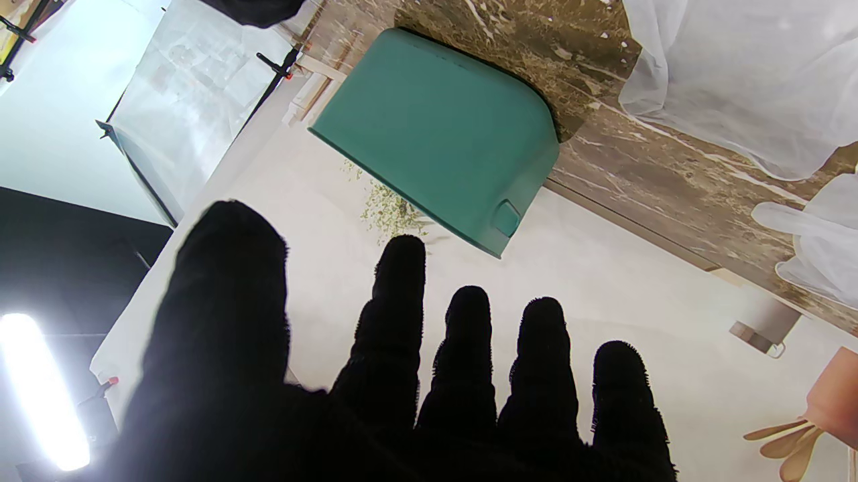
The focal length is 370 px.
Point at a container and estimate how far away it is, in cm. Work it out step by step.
Pixel: (436, 134)
Edges: (401, 196), (494, 67)
Size in pixels = √((494 - 401)² + (196 - 67)²) = 159 px
Actual size ≈ 14.4 cm
Depth = focal length · actual size / size in pixels = 370 · 14.4 / 159 = 33.5 cm
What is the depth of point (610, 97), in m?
0.272
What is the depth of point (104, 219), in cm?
279.7
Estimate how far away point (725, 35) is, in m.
0.166
